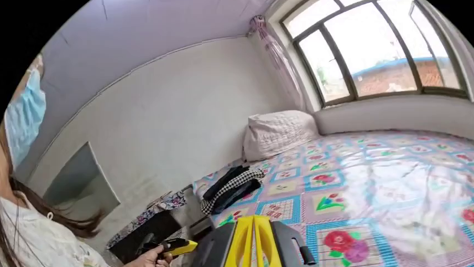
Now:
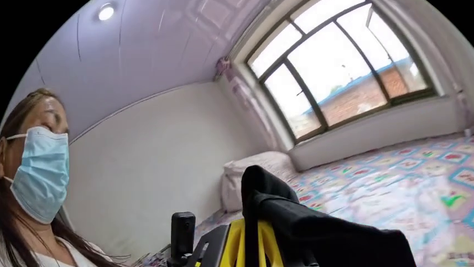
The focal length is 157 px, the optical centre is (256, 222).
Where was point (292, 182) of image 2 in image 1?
[311, 143]
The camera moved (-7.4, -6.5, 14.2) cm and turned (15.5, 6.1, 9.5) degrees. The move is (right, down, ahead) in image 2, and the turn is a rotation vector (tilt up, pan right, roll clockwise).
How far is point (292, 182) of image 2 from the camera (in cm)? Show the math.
In image 1: (311, 143)
Lens distortion: too large to triangulate
Depth by eye ~ 174.9 cm
